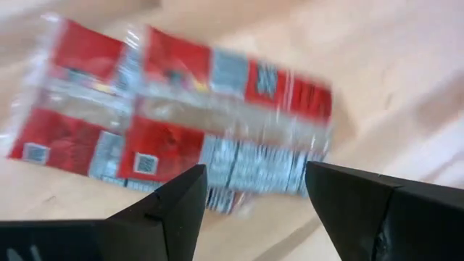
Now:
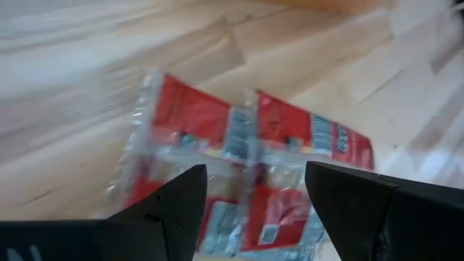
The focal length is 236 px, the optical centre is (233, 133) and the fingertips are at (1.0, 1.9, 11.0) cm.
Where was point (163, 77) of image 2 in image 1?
[65, 22]
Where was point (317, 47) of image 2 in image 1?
out of view
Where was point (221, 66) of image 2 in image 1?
[131, 9]
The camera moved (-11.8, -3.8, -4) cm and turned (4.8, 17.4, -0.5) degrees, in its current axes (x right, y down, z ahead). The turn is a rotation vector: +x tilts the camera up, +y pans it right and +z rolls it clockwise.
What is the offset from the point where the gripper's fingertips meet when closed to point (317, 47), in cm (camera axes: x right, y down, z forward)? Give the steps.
Same point in image 1: out of view, so can't triangulate
Depth ≈ 27.3 cm
Right of the camera = (x − centre x) × depth / focal length = (317 − 233) × 27.3 / 236 = 9.7 cm
Down from the camera = (y − centre y) × depth / focal length = (47 − 133) × 27.3 / 236 = -9.9 cm
From the fingertips = (right, down, depth) − fingertips = (9.7, -9.9, 27.3) − (1.0, 1.9, 11.0) = (8.7, -11.8, 16.3) cm
Would closing now pinch that exact spot? no
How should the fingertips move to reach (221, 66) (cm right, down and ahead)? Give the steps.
Same point in image 1: (131, 9)
Lens distortion: small
Without the rotation = (131, 9) rotated by (-4.8, -17.4, 0.5) degrees = (38, 10)
Shift in x = 38 − 221 = -183 px
Pixels from centre = 38 − 233 = -195 px
Depth = (focal length × move right − pixels from centre × move ahead) / shift = (236 × (-11.8) − (-195) × (-4)) / (-183) = (-2784.8 − 780) / (-183) = -3564.8 / (-183) = 19.5 cm
Right of the camera = (x − centre x) × depth / focal length = (221 − 233) × 19.5 / 236 = -1.0 cm
Down from the camera = (y − centre y) × depth / focal length = (66 − 133) × 19.5 / 236 = -5.5 cm
From the fingertips = (right, down, depth) − fingertips = (-1.0, -5.5, 19.5) − (1.0, 1.9, 11.0) = (-2.0, -7.4, 8.5) cm
Would closing now pinch that exact spot? no
